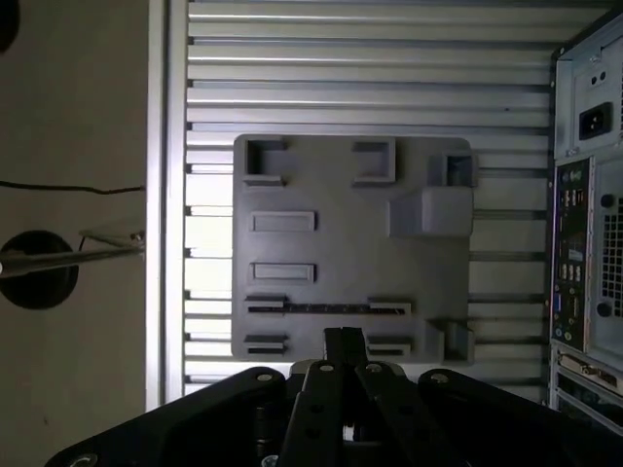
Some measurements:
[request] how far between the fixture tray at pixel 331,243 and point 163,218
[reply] around 15.9 cm
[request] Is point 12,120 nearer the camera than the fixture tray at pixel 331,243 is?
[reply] nope
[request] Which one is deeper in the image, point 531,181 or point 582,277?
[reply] point 531,181
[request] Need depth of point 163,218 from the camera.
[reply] around 36.0 cm
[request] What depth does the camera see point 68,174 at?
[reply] around 115.0 cm
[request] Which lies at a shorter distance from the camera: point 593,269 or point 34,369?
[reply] point 593,269
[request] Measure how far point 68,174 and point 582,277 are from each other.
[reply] around 129.1 cm
